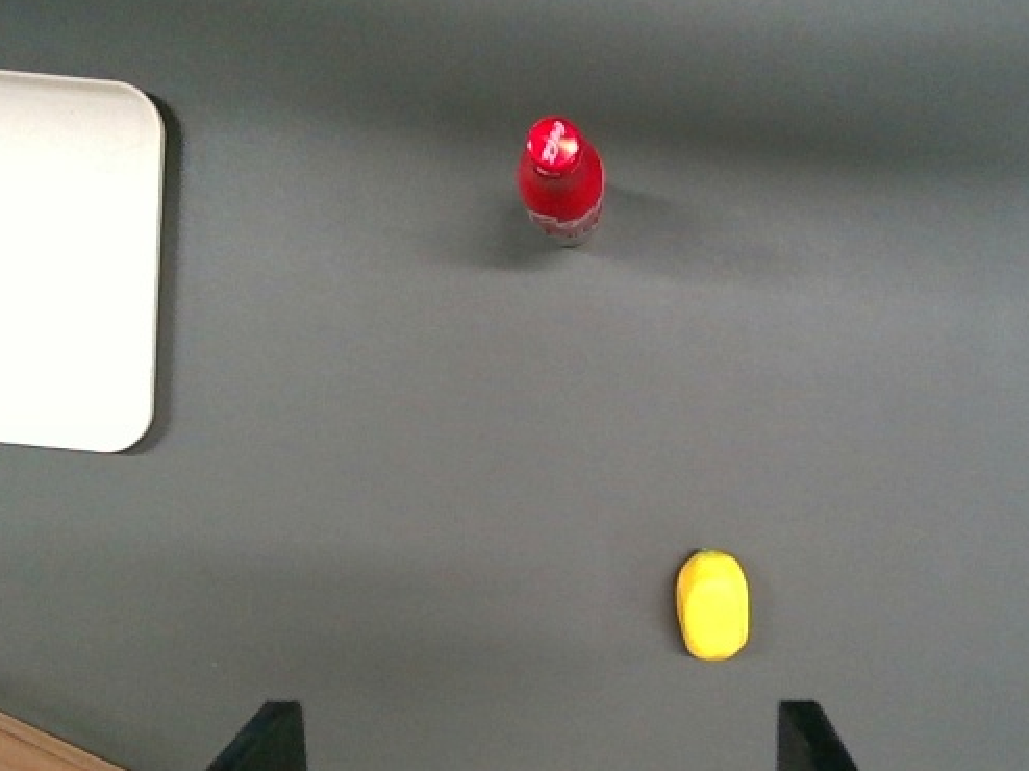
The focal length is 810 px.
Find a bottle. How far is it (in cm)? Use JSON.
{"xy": [561, 173], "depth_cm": 41.5}
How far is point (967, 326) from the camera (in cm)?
58.2
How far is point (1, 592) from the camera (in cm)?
60.7
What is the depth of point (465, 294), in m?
0.583
